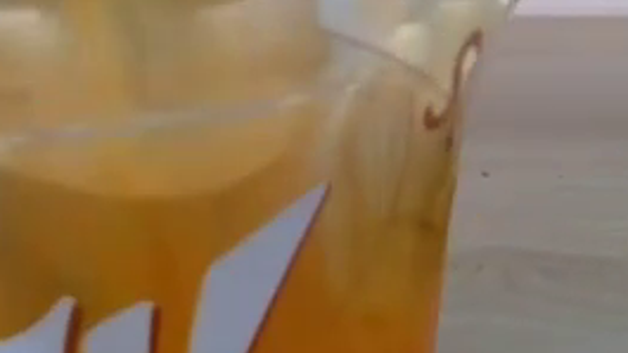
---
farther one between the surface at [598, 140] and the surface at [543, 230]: The surface at [598, 140].
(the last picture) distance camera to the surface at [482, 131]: 0.34 meters.
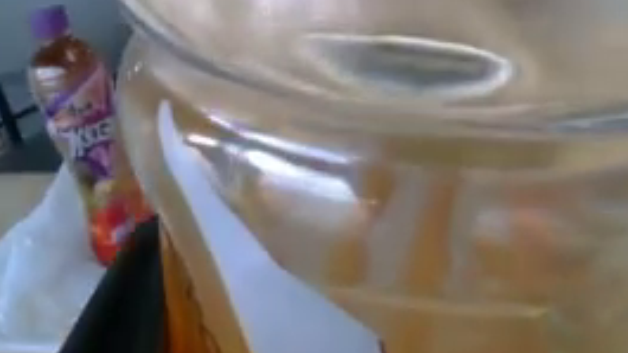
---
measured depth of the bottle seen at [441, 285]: 0.08 meters.
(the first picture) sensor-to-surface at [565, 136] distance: 0.34 meters.
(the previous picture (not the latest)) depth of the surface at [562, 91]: 0.37 meters.
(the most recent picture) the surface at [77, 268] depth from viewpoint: 0.68 meters.
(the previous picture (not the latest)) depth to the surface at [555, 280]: 0.27 meters.
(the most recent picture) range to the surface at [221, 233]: 0.08 meters.
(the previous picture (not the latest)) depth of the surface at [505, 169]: 0.32 meters.
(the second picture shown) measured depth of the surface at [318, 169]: 0.07 meters.
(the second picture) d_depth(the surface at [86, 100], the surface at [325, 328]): 0.56 meters.
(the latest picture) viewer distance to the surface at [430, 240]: 0.07 meters.
